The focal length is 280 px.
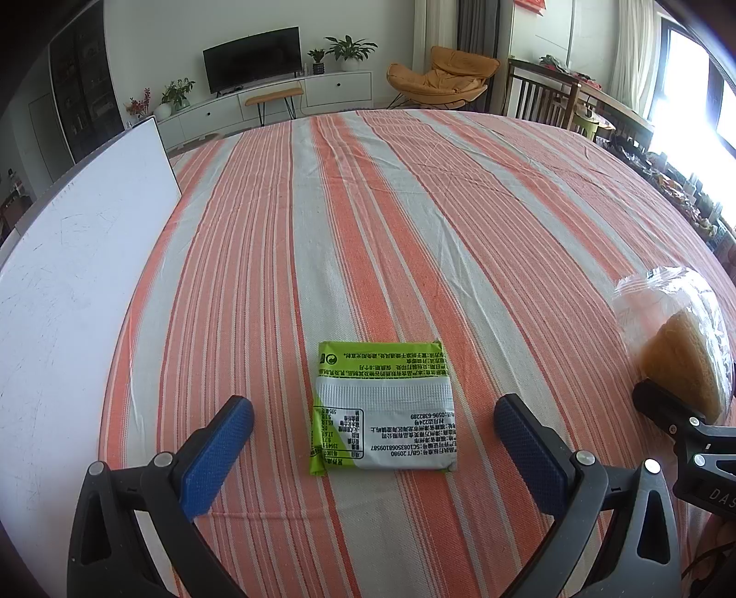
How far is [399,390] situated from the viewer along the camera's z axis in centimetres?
10.6

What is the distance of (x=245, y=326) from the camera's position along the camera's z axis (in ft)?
0.447

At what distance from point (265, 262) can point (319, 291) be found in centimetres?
4.5

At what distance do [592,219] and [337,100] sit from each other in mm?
2567

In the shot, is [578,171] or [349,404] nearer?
[349,404]

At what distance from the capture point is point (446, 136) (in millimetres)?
300

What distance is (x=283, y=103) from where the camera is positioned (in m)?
1.840

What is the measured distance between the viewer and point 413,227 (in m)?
0.180

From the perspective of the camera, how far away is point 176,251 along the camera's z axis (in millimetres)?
177

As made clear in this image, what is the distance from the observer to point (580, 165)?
0.965ft

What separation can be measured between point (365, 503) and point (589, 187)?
391 millimetres

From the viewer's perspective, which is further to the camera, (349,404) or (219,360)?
(219,360)

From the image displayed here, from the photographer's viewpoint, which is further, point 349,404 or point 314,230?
point 314,230

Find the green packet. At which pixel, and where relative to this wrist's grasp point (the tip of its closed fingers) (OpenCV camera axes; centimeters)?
(384, 407), offset (0.5, -0.1, -2.8)

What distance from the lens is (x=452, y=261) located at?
16.1cm

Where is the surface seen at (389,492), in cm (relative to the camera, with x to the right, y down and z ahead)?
(0.7, 6.6, 9.1)

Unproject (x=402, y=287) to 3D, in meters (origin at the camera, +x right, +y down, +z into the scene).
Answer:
(0.017, -0.016, 0.149)

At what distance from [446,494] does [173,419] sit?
0.126 m
